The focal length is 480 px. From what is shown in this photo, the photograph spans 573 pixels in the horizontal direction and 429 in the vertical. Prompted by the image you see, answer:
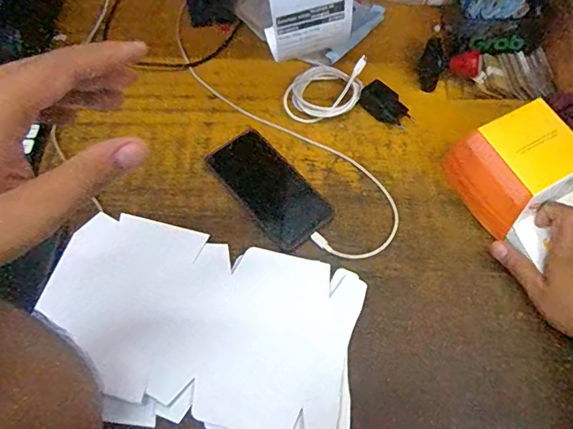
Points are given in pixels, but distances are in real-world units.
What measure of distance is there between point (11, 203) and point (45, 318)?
0.31 metres

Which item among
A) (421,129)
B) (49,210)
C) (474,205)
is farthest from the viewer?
(421,129)

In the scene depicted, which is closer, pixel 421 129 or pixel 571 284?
pixel 571 284

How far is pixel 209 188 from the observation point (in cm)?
58.4

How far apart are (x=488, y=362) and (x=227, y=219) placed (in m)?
0.32

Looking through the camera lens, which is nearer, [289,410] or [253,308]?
[289,410]

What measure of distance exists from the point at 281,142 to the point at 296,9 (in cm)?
19.7

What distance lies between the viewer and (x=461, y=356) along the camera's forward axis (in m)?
0.47

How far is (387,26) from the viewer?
2.225 ft

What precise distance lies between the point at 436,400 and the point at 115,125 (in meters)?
0.50

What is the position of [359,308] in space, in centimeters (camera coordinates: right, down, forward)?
(7.5, 9.7, 49.6)

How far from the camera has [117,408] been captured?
46.5cm

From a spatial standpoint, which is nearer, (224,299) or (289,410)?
(289,410)

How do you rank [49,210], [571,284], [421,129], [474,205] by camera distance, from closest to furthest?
[49,210]
[571,284]
[474,205]
[421,129]

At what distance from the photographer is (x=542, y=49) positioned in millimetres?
582

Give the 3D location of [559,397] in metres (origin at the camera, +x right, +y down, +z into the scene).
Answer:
(0.250, 0.167, 0.437)

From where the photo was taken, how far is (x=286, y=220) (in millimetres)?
552

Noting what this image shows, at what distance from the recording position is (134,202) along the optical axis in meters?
0.57

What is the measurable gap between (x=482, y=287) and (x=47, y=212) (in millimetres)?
430

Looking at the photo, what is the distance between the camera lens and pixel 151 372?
18.81 inches

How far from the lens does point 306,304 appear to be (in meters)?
0.51

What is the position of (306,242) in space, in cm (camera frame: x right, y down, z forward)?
(2.3, 3.1, 53.8)

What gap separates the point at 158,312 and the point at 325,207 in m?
0.21
